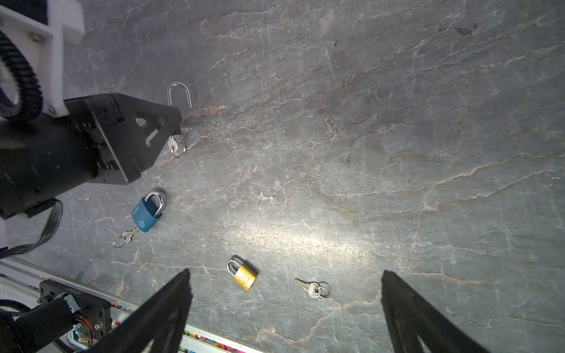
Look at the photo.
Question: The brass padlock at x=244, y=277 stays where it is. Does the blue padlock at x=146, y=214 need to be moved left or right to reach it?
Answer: right

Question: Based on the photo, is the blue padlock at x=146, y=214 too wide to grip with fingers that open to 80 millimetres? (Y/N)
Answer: N

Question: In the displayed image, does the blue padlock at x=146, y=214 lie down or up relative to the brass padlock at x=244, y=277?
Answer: up

